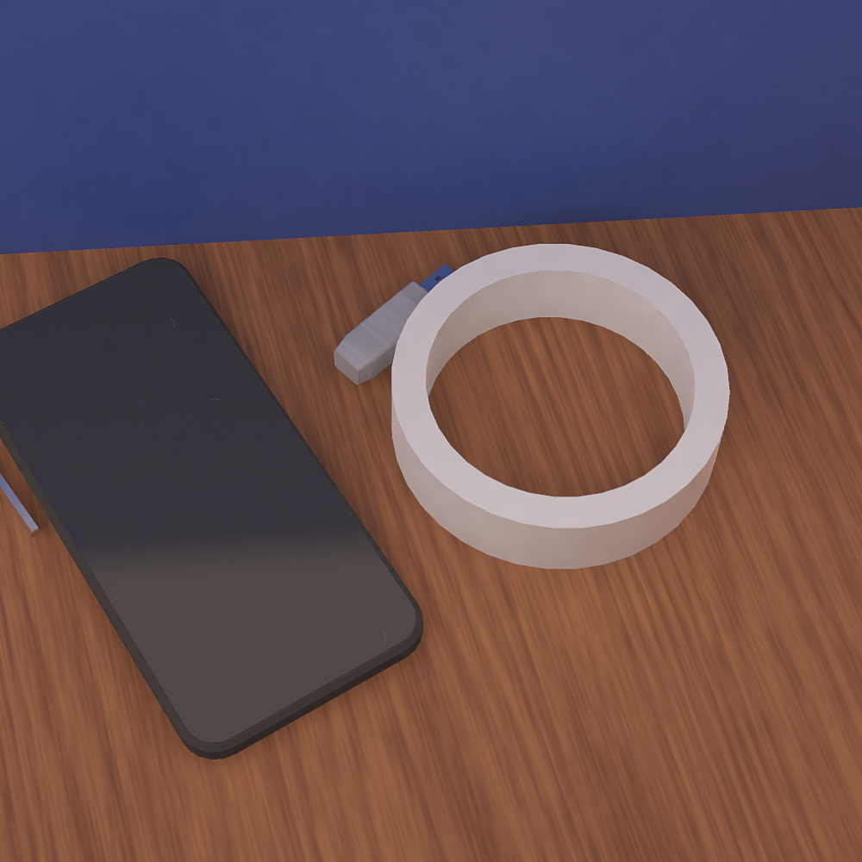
How much distance lies between the phone at pixel (x=196, y=509) and the plug at pixel (x=382, y=332), point to point?
A. 0.037 m B. 0.341 m C. 0.078 m D. 0.163 m
Answer: C
Distance between the point at (x=246, y=18) and the point at (x=181, y=503) please
A. 0.050 m B. 0.082 m C. 0.134 m D. 0.030 m
Answer: C
What is the distance between the point at (x=794, y=341) and the point at (x=135, y=102), measured point to point?
A. 0.307 m B. 0.207 m C. 0.139 m
Answer: B
Please tell me the depth of the plug at pixel (x=382, y=332) as seen from the camera.
A. 0.577 m B. 0.344 m C. 1.618 m D. 0.966 m
Answer: A
